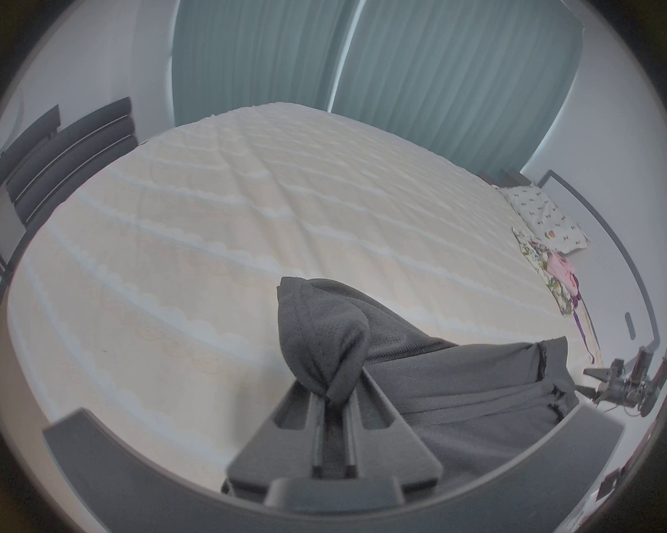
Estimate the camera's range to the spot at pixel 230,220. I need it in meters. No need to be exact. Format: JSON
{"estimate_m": 0.19}
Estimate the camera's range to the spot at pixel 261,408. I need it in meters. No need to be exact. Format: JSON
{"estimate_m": 0.10}
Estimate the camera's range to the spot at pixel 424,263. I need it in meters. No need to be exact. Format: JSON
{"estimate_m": 0.23}
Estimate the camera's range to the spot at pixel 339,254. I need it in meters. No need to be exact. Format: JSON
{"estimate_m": 0.20}
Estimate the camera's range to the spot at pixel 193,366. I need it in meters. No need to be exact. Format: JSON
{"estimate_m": 0.10}
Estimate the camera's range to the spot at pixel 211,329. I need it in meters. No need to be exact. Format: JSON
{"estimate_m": 0.12}
